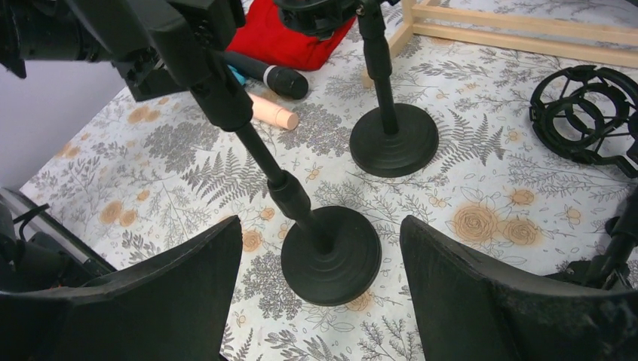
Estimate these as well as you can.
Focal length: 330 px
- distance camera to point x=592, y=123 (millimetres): 350
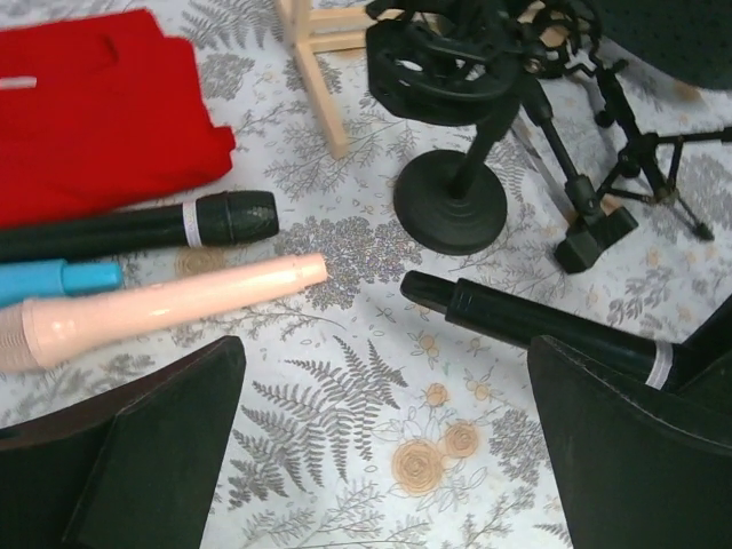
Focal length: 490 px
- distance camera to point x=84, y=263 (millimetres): 386
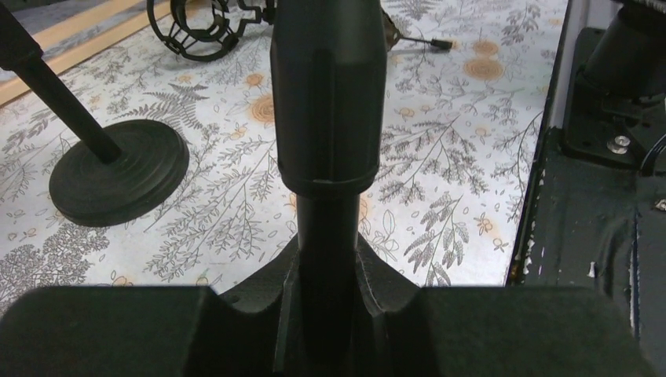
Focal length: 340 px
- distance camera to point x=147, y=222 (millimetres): 257
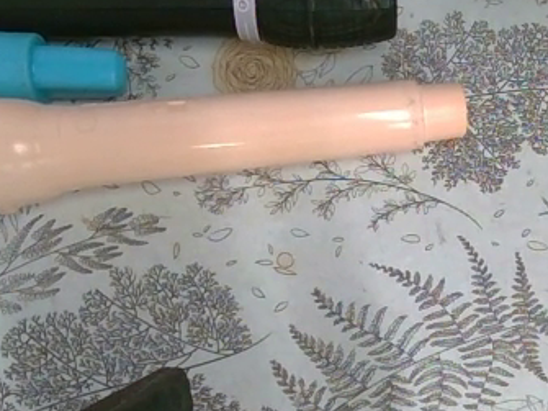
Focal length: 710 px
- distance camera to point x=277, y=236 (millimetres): 329
